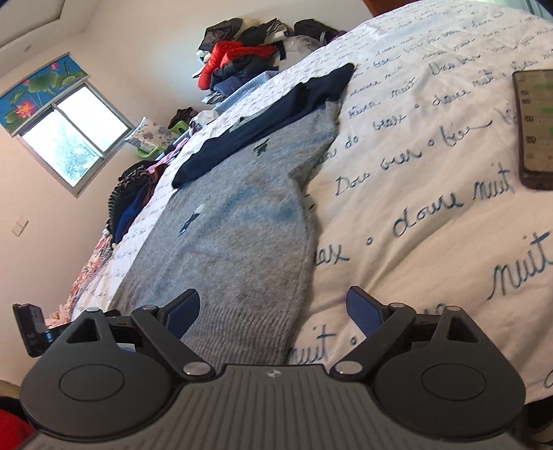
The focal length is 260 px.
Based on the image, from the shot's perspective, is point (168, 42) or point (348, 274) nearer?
point (348, 274)

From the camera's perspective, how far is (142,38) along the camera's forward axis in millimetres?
2080

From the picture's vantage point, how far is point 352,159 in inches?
8.81

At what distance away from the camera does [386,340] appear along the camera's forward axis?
0.067 metres

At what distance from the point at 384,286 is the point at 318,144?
0.645 ft

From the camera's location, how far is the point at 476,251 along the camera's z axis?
0.334ft

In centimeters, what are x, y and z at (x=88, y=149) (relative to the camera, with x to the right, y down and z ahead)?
(-188.7, -84.0, 205.4)

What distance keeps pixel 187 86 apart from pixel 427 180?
3.165 metres

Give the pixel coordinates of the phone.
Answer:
[533,127]

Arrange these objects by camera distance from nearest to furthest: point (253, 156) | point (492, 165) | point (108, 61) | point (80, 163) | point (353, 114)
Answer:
1. point (492, 165)
2. point (353, 114)
3. point (253, 156)
4. point (80, 163)
5. point (108, 61)

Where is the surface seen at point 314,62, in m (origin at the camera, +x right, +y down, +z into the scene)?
(0.113, -0.471, 0.607)

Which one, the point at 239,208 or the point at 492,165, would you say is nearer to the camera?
the point at 492,165

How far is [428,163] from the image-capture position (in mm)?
162

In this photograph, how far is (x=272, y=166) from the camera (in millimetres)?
307

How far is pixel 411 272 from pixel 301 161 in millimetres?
182

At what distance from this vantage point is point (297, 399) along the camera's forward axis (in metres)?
0.046

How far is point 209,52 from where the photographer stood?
1.828 meters

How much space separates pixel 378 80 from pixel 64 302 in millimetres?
2374
